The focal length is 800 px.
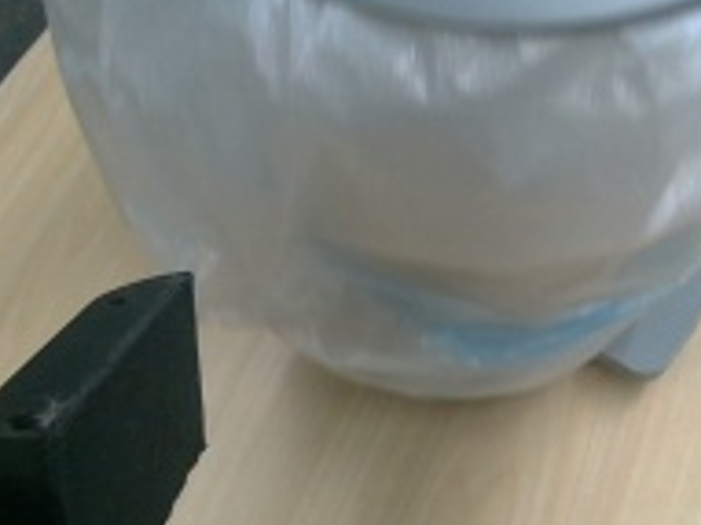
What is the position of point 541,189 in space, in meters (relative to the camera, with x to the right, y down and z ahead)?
(0.040, -0.015, 0.163)

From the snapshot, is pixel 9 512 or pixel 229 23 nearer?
pixel 9 512

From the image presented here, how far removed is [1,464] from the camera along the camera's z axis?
68 millimetres

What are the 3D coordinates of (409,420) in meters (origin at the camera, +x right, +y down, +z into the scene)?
(0.027, 0.071, 0.358)

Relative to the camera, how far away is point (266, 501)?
13.78 inches

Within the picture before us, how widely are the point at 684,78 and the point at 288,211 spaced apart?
9.3 cm

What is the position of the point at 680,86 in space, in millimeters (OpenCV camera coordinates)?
(65, -35, 152)

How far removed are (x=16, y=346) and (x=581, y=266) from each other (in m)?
0.316

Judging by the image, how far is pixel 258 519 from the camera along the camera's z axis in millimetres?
347

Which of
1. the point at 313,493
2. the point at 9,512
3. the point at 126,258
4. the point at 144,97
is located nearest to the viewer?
the point at 9,512

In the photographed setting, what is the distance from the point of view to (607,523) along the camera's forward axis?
0.325 m

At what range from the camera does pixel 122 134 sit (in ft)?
0.696

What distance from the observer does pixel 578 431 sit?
1.131 ft

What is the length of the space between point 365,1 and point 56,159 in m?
0.357

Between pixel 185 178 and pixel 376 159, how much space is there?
61 mm

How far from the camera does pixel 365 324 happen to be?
26.4 cm

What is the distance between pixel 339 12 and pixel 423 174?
36 mm

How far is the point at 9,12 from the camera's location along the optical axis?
5.303ft

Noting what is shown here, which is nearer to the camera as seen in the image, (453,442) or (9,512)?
(9,512)

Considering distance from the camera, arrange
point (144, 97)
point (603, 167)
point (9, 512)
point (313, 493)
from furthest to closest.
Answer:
1. point (313, 493)
2. point (144, 97)
3. point (603, 167)
4. point (9, 512)

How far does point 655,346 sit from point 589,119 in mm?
204

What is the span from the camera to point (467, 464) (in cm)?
34.5

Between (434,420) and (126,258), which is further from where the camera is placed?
(126,258)
